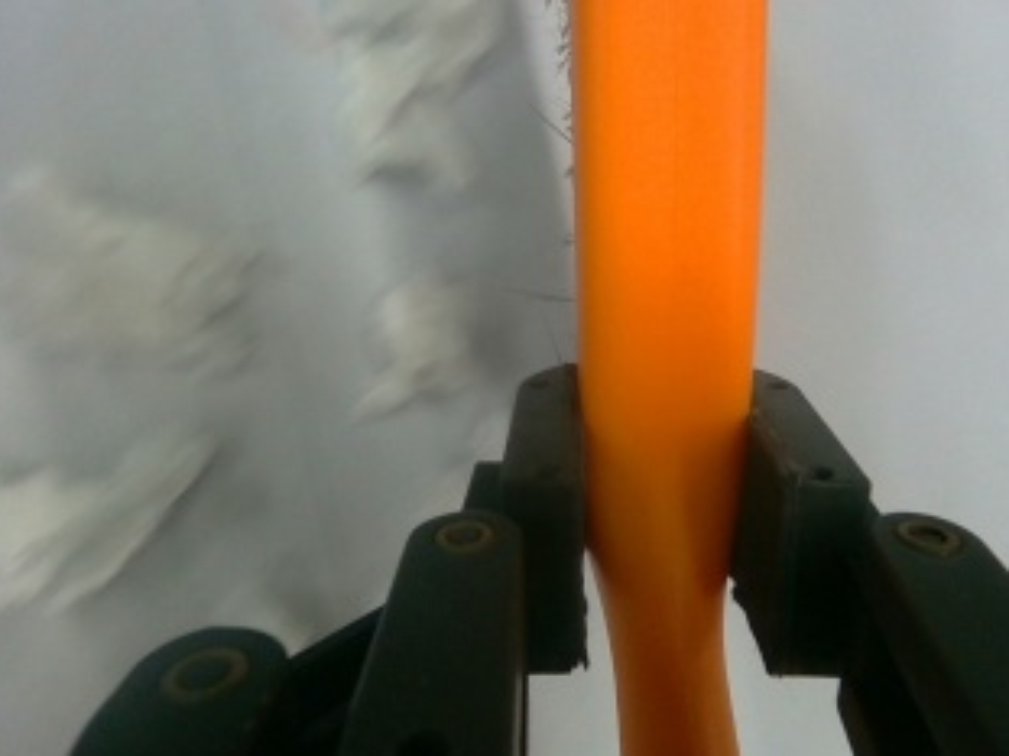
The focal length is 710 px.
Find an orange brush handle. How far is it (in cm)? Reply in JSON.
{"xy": [669, 56], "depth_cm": 7.8}
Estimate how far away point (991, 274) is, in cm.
20.9
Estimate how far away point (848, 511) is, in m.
0.075
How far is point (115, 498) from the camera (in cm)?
16.2
